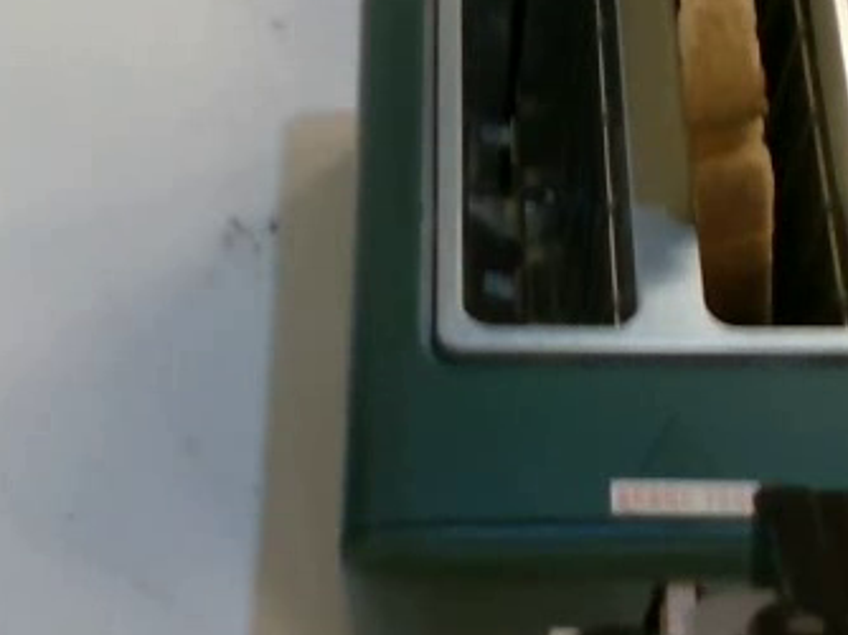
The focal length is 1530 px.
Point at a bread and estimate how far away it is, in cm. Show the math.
Location: (722, 69)
Edge pixels: (680, 50), (756, 43)
Size in pixels = √((756 - 680)² + (50 - 43)²) = 76 px
Physical size ≈ 1.4 cm
Distance from the camera = focal length × physical size / size in pixels = 1530 × 1.4 / 76 = 28.2 cm
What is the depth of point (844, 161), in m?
0.33
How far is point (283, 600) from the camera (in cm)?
42.5
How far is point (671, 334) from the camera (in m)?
0.29
